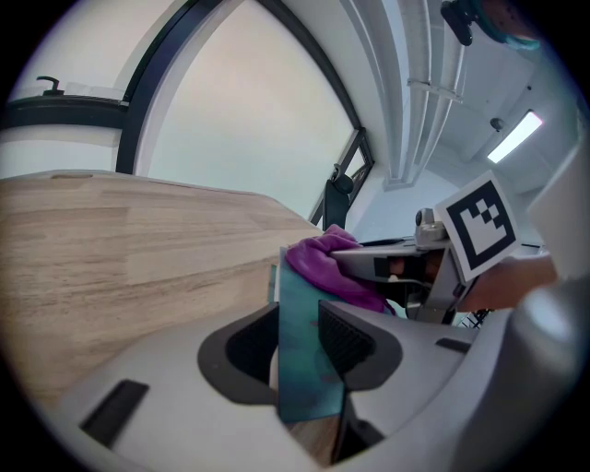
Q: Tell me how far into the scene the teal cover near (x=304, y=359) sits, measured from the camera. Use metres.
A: 0.063 metres
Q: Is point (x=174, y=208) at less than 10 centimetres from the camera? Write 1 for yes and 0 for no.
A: 0
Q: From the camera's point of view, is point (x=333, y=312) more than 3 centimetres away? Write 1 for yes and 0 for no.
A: 1
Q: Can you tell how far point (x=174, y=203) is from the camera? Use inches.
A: 8.3 inches
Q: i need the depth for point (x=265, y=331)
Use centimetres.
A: 6.0 centimetres
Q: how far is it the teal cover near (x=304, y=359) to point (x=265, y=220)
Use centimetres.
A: 31.0 centimetres
